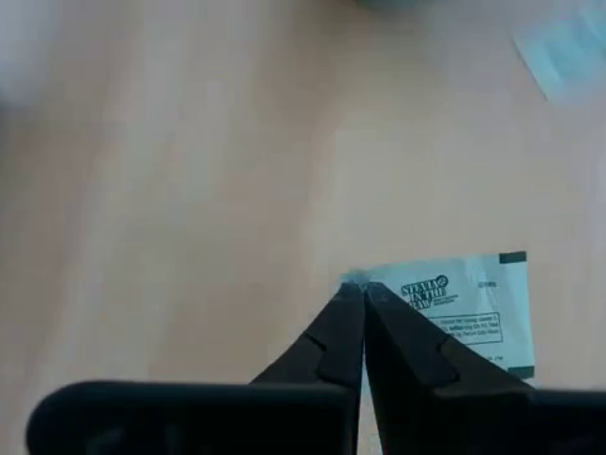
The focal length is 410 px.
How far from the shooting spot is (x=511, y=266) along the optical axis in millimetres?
194

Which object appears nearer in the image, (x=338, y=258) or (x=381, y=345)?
(x=381, y=345)

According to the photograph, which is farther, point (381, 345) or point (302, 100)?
point (302, 100)

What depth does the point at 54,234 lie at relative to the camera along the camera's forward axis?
0.180 meters

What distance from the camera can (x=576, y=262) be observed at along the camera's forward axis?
0.197m

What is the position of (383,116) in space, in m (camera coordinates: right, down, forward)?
(0.040, -0.054, 0.201)

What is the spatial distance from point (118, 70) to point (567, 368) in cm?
25.5

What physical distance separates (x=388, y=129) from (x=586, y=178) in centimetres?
10.6

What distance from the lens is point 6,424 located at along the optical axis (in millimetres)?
166

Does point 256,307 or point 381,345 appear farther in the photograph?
point 256,307

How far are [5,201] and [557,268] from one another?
25.7cm

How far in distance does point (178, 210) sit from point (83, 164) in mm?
47

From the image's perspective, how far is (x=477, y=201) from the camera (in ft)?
0.650

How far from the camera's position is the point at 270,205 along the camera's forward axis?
0.190 metres

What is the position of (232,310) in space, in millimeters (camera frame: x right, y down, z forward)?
(-31, 37, 181)

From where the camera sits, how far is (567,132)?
208 millimetres

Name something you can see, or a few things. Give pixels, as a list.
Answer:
- Stevia sachet [472,312]

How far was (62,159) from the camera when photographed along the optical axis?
185 mm
